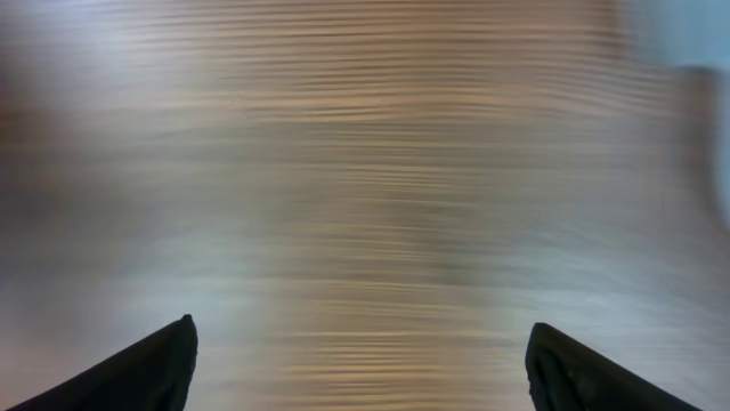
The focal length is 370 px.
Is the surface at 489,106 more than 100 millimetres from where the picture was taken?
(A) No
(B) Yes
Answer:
B
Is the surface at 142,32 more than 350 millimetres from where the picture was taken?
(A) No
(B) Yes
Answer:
A
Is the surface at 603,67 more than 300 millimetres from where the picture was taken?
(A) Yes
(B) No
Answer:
B
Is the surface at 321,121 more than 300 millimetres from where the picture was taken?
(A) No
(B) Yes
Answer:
A
